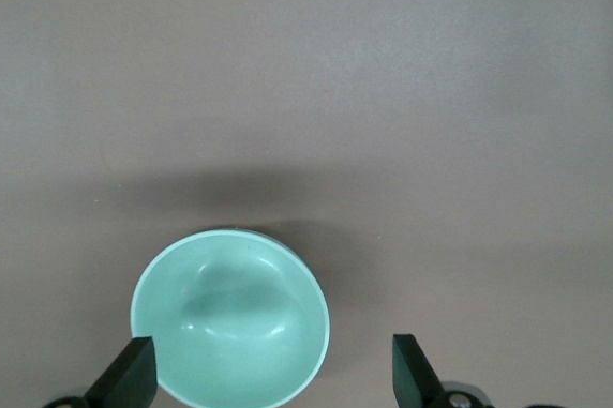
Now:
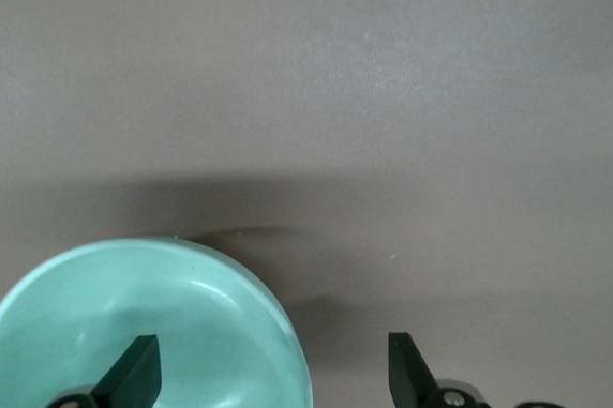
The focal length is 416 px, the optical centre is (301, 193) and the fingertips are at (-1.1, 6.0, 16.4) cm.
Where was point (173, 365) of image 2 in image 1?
[237, 311]
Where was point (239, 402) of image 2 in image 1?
[280, 334]
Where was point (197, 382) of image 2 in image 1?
[253, 321]
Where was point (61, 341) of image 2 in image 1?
[171, 294]
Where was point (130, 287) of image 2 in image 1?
[211, 260]
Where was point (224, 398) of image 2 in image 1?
[270, 332]
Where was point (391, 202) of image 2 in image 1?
[377, 195]
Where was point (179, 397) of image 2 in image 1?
[241, 331]
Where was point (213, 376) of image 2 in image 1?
[264, 317]
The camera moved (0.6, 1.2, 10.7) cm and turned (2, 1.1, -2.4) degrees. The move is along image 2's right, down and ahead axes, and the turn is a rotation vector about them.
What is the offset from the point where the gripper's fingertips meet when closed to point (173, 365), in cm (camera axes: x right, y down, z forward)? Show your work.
In image 1: (237, 311)
Lens distortion: small
Corrected for the turn = (237, 311) rotated by (-2, -1.1, 2.4) degrees = (223, 324)
Disparity in x = 223 − 173 = 50 px
Pixels from centre = 223 − 301 = -78 px
Depth = (focal length × move right − pixels from centre × move ahead) ÷ disparity = (416 × 0.6 − (-78) × 10.7) ÷ 50 = (249.6 − (-834.6)) ÷ 50 = 1084.2 ÷ 50 = 21.7 cm
Right of the camera = (x − centre x) × depth ÷ focal length = (173 − 301) × 21.7 ÷ 416 = -6.7 cm
Down from the camera = (y − centre y) × depth ÷ focal length = (365 − 193) × 21.7 ÷ 416 = 9.0 cm
Offset = (right, down, depth) − fingertips = (-6.7, 9.0, 21.7) − (-1.1, 6.0, 16.4) = (-5.6, 3.0, 5.3) cm
Would closing now pinch that exact spot? no
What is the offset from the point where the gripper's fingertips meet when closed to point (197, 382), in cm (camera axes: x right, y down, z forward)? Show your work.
In image 1: (253, 321)
Lens distortion: small
Corrected for the turn = (253, 321) rotated by (-2, -1.1, 2.4) degrees = (239, 335)
Disparity in y = 335 − 382 = -47 px
Pixels from centre = 335 − 193 = 142 px
Depth = (focal length × move down − pixels from centre × move ahead) ÷ disparity = (416 × 1.2 − 142 × 10.7) ÷ (-47) = (499.2 − 1519.4) ÷ (-47) = -1020.2 ÷ (-47) = 21.7 cm
Right of the camera ≈ -5.5 cm
Down from the camera ≈ 10.0 cm
Offset = (right, down, depth) − fingertips = (-5.5, 10.0, 21.7) − (-1.1, 6.0, 16.4) = (-4.4, 4.0, 5.3) cm
Would closing now pinch that exact spot? no
